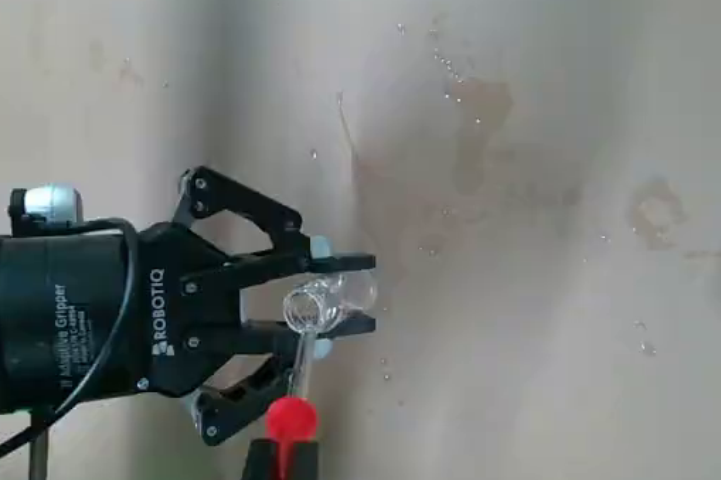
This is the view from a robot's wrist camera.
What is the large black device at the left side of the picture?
A robot gripper

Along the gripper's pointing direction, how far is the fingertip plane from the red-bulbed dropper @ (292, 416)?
1.4cm.

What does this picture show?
A black Robotiq gripper holds a small clear glass container while a red-bulbed dropper is held with its tip at the container's opening, above a pale surface dotted with liquid drops.

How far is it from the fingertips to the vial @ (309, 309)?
11.4cm.

